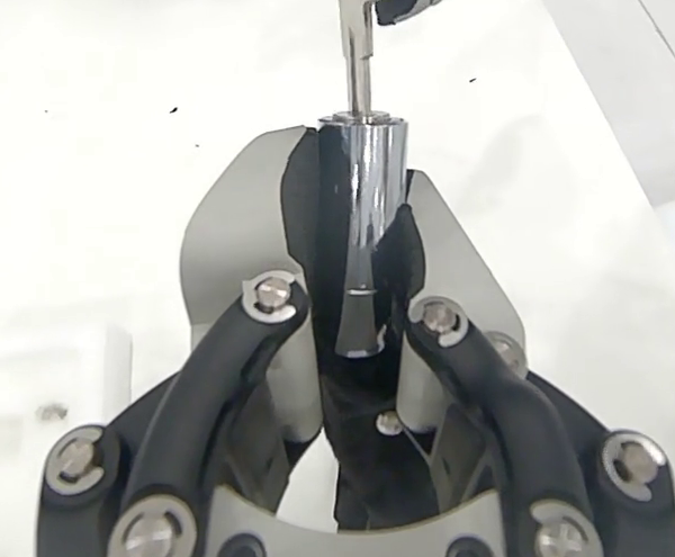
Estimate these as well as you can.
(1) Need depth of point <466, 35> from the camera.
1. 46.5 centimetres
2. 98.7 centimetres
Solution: 1
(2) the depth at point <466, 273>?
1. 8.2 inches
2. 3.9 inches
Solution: 2
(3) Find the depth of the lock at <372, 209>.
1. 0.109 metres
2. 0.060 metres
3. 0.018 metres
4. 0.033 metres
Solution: 1
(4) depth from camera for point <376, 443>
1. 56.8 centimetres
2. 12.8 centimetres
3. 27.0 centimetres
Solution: 2
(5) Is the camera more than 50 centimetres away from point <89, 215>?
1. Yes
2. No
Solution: 2
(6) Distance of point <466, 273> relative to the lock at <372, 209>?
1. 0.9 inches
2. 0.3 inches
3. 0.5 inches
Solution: 1
